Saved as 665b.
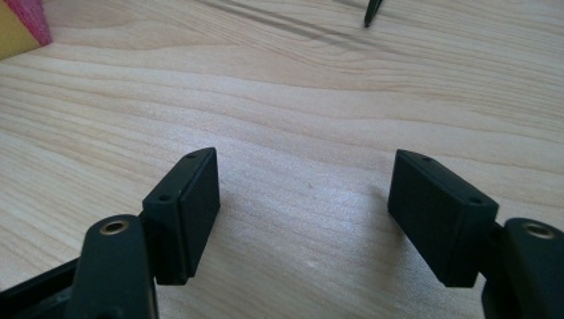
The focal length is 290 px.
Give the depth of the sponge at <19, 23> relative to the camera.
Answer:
134 mm.
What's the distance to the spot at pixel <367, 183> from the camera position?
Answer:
113 mm.
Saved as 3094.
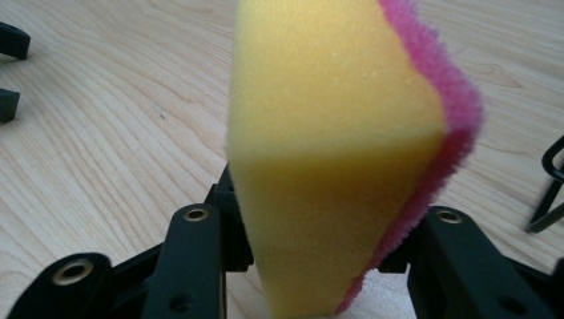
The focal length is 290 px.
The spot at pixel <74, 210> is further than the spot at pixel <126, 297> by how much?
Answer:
89 mm.
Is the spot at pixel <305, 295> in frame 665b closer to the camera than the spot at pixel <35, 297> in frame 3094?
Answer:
Nope.
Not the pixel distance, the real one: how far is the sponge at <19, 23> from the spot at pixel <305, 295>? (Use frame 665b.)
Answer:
173 mm.
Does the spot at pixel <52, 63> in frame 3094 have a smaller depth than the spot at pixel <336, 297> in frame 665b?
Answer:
Nope.
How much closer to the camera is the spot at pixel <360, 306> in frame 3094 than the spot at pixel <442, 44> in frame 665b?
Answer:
33 mm.
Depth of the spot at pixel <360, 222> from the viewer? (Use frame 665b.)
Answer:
106 mm.
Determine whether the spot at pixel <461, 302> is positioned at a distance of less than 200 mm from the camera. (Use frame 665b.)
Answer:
Yep.
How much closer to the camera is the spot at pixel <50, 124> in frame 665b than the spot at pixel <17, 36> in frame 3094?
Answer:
102 mm.
